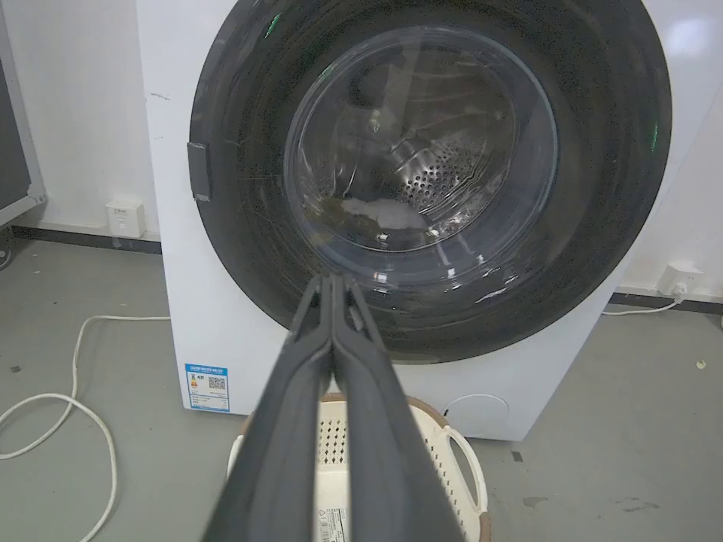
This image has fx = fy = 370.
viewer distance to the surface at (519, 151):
42.9 centimeters
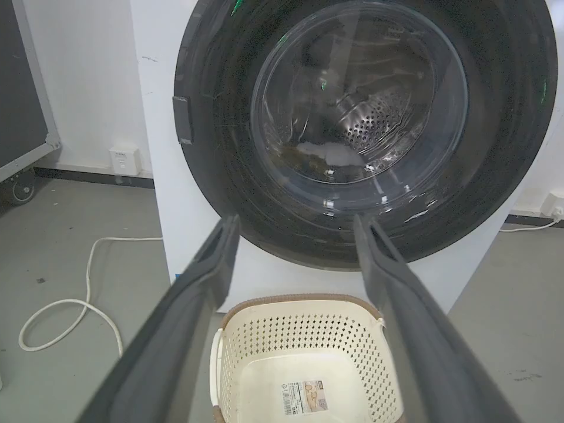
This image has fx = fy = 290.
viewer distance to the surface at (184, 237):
53.9 centimeters
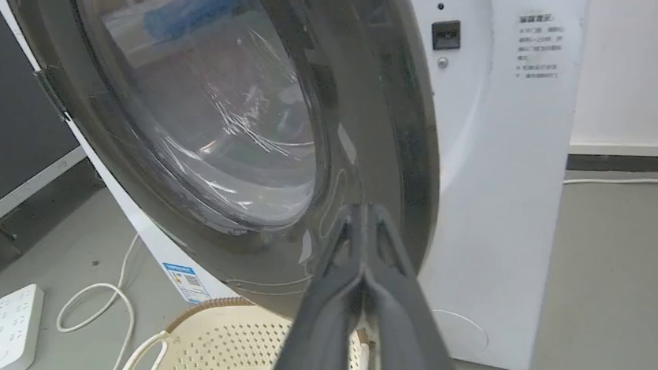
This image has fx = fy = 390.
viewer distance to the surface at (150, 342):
51.9 centimeters
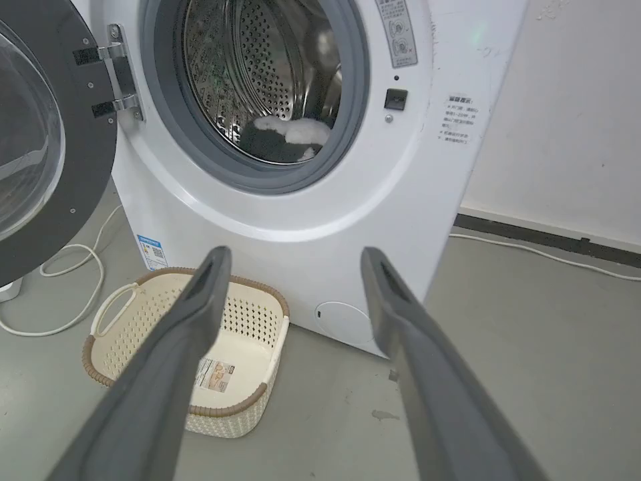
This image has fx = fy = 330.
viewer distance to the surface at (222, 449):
50.7 centimeters
